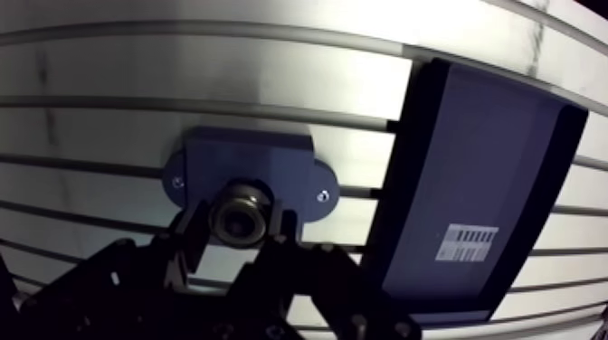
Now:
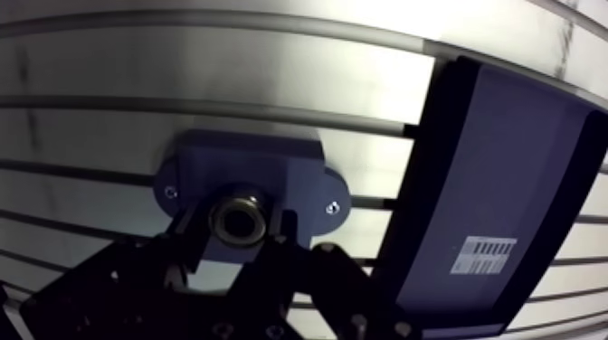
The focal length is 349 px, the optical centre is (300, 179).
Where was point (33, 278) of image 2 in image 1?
[45, 271]
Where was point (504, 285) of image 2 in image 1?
[489, 273]
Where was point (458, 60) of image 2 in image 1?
[432, 61]
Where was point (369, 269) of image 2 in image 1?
[358, 257]
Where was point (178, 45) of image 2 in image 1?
[186, 52]
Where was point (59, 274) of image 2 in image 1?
[71, 266]
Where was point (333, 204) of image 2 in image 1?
[323, 193]
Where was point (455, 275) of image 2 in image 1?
[440, 262]
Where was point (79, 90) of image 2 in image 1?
[95, 91]
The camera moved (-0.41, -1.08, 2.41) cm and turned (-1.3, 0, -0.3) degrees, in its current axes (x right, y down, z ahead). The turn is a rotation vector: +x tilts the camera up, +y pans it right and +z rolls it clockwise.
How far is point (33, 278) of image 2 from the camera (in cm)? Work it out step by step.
Match in image 1: (45, 271)
Lens distortion: too large to triangulate
Estimated depth ≈ 25.1 cm
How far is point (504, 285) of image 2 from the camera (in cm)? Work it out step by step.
Match in image 1: (489, 273)
Lens distortion: too large to triangulate
Estimated depth ≈ 25.0 cm
